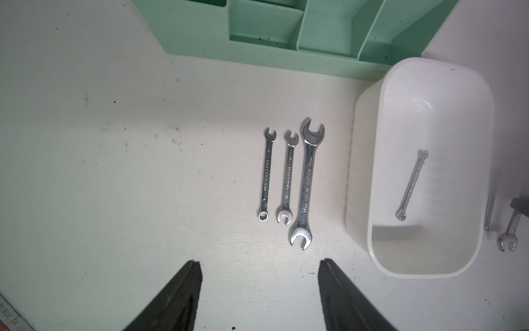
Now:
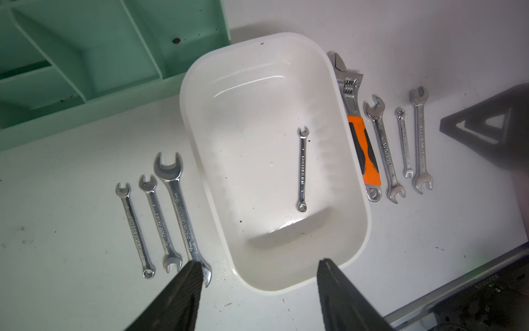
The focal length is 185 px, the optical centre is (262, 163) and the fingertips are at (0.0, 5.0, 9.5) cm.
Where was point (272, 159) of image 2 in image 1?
[392, 164]
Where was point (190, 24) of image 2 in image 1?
[381, 28]
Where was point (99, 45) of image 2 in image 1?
[314, 11]
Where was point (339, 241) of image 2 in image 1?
[420, 259]
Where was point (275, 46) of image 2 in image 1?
[455, 77]
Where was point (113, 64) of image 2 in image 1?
[318, 30]
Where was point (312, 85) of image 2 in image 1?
[452, 120]
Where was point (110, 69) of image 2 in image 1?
[314, 33]
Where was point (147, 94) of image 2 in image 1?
[333, 67]
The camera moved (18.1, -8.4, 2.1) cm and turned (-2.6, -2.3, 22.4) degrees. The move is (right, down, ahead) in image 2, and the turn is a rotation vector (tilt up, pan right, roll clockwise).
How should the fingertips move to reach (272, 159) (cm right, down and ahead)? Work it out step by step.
Match in image 1: (392, 164)
Lens distortion: small
Without the rotation = (392, 164) rotated by (2.6, 2.3, -22.4) degrees = (393, 103)
Shift in x = 393 − 272 = 121 px
Pixels from centre = 393 − 262 = 131 px
Depth = (focal length × move right − pixels from centre × move ahead) ÷ shift = (185 × 18.1 − 131 × 2.1) ÷ 121 = (3348.5 − 275.1) ÷ 121 = 3073.4 ÷ 121 = 25.4 cm
Right of the camera = (x − centre x) × depth ÷ focal length = (272 − 262) × 25.4 ÷ 185 = 1.4 cm
Down from the camera = (y − centre y) × depth ÷ focal length = (159 − 163) × 25.4 ÷ 185 = -0.5 cm
From the fingertips = (right, down, depth) − fingertips = (1.4, -0.5, 25.4) − (0.0, 5.0, 9.5) = (1.4, -5.5, 15.9) cm
Between the fingers? no
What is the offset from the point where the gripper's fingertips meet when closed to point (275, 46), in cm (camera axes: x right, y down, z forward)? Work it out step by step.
Match in image 1: (455, 77)
Lens distortion: small
Without the rotation = (455, 77) rotated by (2.6, 2.3, -22.4) degrees = (424, -11)
Shift in x = 424 − 275 = 149 px
Pixels from centre = 424 − 262 = 162 px
Depth = (focal length × move right − pixels from centre × move ahead) ÷ shift = (185 × 18.1 − 162 × 2.1) ÷ 149 = (3348.5 − 340.2) ÷ 149 = 3008.3 ÷ 149 = 20.2 cm
Right of the camera ≈ 1.4 cm
Down from the camera ≈ -11.9 cm
From the fingertips = (right, down, depth) − fingertips = (1.4, -11.9, 20.2) − (0.0, 5.0, 9.5) = (1.4, -16.9, 10.7) cm
Between the fingers? no
